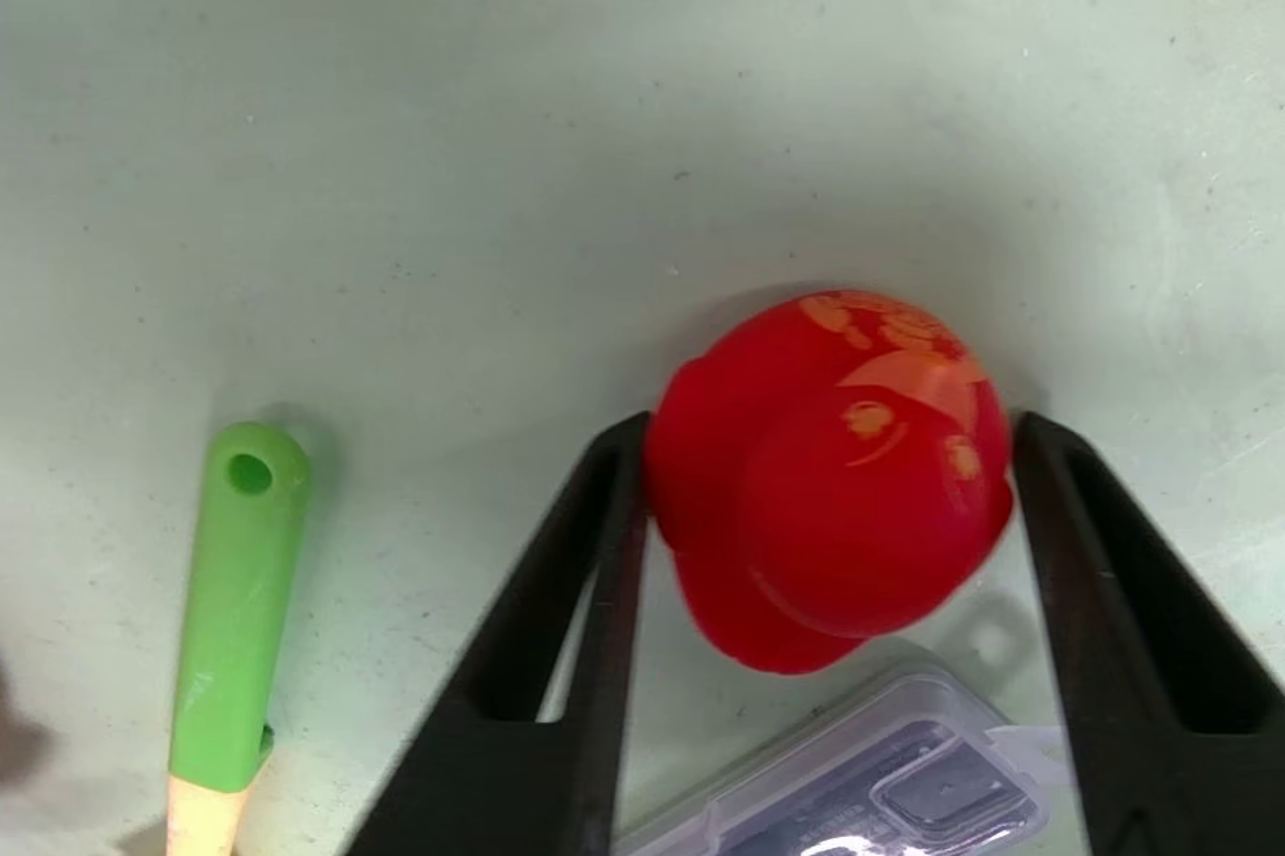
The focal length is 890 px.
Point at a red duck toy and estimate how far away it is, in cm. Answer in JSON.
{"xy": [828, 427], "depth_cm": 10.6}
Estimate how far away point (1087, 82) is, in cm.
9.7
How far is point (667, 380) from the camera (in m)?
0.120
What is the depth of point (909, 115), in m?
0.100
